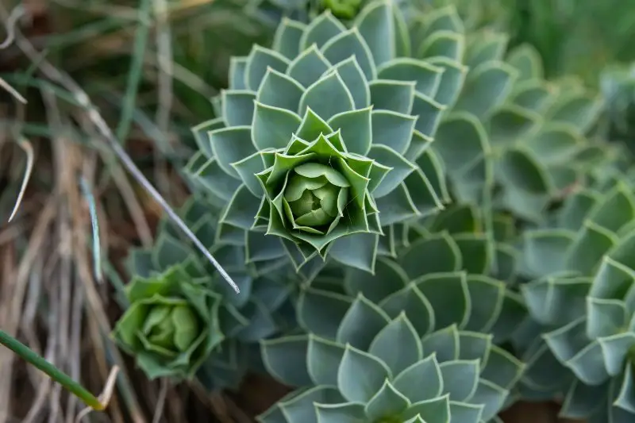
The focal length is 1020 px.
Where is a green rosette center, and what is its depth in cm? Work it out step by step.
Pixel: (315, 197)
Edge pixels: (304, 230), (325, 165)
Apparent size = √((325 - 304)² + (230 - 165)²) = 68 px
Real size ≈ 2.0 cm
Distance from the camera = focal length · real size / apparent size = 1020 · 2.0 / 68 = 30.0 cm
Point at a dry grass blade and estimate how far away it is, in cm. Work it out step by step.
Pixel: (27, 174)
Edge pixels: (9, 221), (28, 142)
Apparent size = √((28 - 9)² + (221 - 142)²) = 81 px
Real size ≈ 3.0 cm
Distance from the camera = focal length · real size / apparent size = 1020 · 3.0 / 81 = 37.8 cm
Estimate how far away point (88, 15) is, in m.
0.447
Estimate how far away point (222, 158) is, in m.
0.324
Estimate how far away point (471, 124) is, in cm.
37.6
